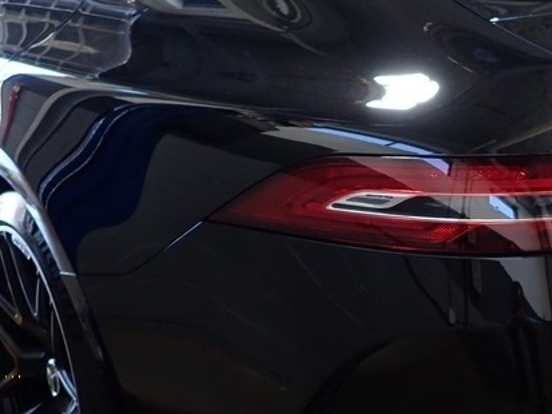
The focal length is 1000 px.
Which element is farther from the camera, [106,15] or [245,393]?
[106,15]

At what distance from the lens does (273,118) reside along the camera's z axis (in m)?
1.18

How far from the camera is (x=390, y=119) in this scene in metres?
1.07

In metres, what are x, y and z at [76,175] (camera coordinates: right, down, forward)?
(-0.27, -0.04, 1.46)

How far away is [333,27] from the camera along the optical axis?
1.22 metres

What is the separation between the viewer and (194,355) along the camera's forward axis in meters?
1.26

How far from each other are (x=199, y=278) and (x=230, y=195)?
0.11 m

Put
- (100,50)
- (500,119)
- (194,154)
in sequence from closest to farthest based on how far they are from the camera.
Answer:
1. (500,119)
2. (194,154)
3. (100,50)

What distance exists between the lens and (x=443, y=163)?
1.02m

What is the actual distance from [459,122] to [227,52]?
0.38m

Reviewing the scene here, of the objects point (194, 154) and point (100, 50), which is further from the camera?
point (100, 50)

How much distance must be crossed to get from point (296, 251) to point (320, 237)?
35mm

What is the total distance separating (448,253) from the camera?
1.00 meters

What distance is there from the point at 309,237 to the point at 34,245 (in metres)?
0.62

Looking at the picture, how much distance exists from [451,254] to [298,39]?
38cm

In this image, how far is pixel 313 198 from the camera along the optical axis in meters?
1.10

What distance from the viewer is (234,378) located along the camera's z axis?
1199mm

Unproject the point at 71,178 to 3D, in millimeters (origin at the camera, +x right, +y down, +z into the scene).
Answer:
(-283, -40, 1468)

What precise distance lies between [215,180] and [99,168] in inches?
10.4

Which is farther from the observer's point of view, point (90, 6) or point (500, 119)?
point (90, 6)

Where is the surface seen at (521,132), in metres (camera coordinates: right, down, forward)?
(0.25, -0.08, 1.00)

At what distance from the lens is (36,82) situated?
1626mm

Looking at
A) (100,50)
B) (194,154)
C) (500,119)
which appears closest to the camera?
(500,119)
